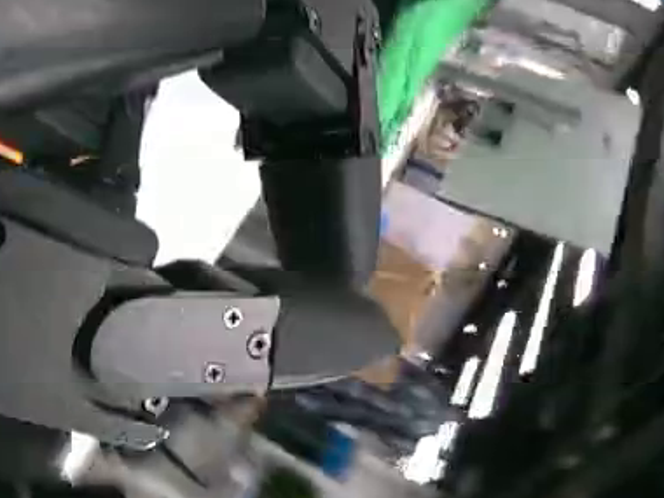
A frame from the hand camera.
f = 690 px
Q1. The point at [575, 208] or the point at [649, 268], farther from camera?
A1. the point at [649, 268]

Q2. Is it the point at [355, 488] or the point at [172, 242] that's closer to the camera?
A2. the point at [172, 242]

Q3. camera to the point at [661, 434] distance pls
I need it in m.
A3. roughly 2.79 m

